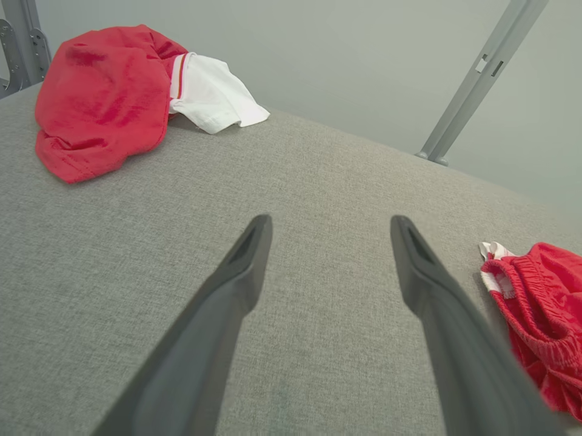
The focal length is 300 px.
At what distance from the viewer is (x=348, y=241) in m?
0.251

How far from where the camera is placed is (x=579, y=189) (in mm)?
700

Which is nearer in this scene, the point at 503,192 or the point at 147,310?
the point at 147,310

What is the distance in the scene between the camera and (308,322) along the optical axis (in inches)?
7.79

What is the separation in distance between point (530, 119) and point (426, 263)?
30.49 inches

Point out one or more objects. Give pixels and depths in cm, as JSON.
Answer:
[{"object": "gathered elastic waistband", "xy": [531, 302], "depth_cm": 21.3}]

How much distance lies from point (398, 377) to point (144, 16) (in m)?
0.756

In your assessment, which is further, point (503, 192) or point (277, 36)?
point (277, 36)

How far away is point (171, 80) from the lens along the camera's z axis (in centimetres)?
33.1

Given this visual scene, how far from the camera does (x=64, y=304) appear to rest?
0.576 feet

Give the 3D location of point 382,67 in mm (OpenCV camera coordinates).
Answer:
(194, -320, 596)

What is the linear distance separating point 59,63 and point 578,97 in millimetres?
907

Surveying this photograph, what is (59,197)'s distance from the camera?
220 mm

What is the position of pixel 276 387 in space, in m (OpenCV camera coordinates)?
(-0.008, 0.097, 0.171)

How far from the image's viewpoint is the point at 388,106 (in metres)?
0.647

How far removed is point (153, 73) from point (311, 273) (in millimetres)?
234

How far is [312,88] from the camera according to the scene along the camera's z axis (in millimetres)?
648

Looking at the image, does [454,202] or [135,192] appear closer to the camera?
[135,192]
